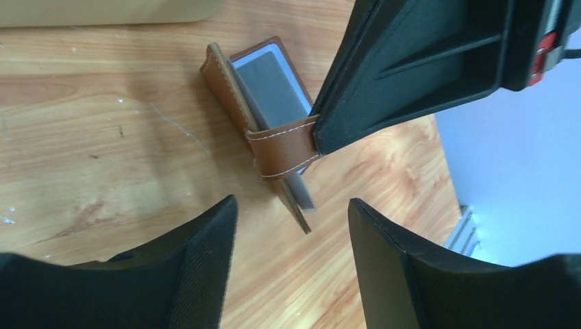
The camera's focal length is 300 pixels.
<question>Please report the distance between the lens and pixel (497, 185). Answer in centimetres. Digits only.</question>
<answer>52.7</answer>
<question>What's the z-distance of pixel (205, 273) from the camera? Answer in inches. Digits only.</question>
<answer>4.0</answer>
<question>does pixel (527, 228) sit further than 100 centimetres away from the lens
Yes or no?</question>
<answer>No.</answer>
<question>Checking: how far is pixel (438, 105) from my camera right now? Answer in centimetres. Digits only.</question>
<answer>12.5</answer>
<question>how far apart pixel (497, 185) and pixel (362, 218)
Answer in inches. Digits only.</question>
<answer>20.6</answer>
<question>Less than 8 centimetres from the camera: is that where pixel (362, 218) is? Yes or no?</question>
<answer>No.</answer>
